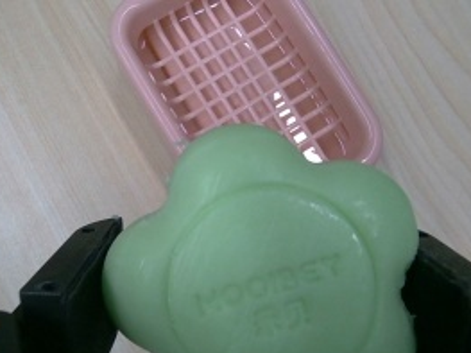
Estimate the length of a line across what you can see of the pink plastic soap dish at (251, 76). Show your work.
Actual size ≈ 9.8 cm
Edges: (133, 81), (351, 81)
Size in the image = 351 − 133 = 218 px
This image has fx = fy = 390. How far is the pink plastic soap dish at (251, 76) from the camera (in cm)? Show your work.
Depth = focal length × actual size ÷ size in the image = 390 × 9.8 ÷ 218 = 17.5 cm
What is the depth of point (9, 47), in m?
0.200
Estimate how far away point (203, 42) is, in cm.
18.9
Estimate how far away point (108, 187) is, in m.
0.197
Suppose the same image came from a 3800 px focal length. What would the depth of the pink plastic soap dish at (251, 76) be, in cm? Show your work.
Depth = focal length × actual size ÷ size in the image = 3800 × 9.8 ÷ 218 = 170.8 cm
